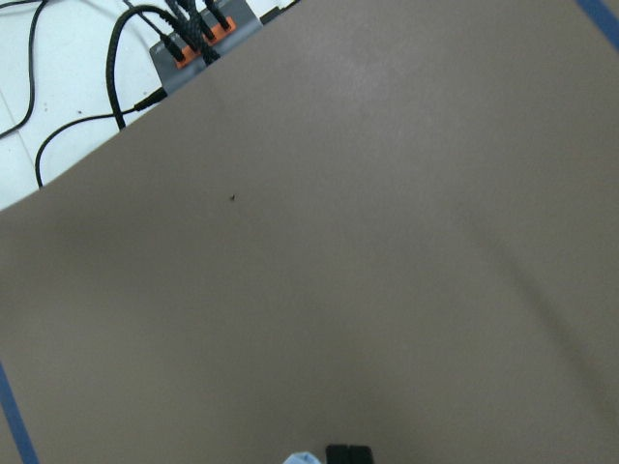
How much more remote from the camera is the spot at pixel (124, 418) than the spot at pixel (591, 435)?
about 0.048 metres

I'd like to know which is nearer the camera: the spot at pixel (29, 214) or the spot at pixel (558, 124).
the spot at pixel (558, 124)

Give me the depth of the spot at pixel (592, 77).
about 0.228 metres

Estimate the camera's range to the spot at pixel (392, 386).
about 0.227 metres

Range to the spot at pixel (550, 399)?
about 0.212 metres

